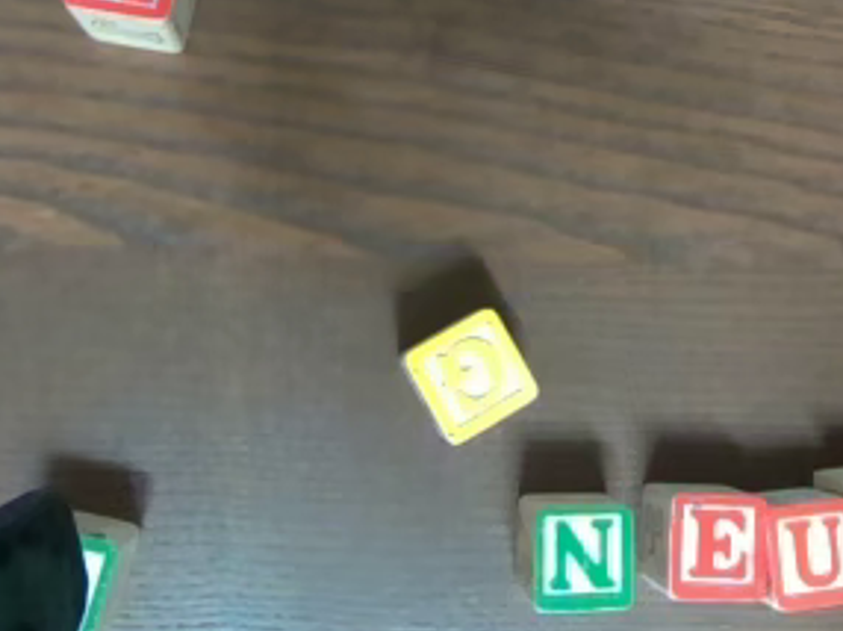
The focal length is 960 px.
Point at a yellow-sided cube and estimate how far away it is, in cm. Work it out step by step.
Pixel: (467, 370)
Endpoints: (426, 401), (517, 351)
Apparent size = √((517 - 426)² + (401 - 351)²) = 104 px
Real size ≈ 3.0 cm
Distance = focal length × real size / apparent size = 960 × 3.0 / 104 = 27.7 cm
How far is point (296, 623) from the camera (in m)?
0.287
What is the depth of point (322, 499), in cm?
29.4
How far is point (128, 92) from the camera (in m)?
0.301
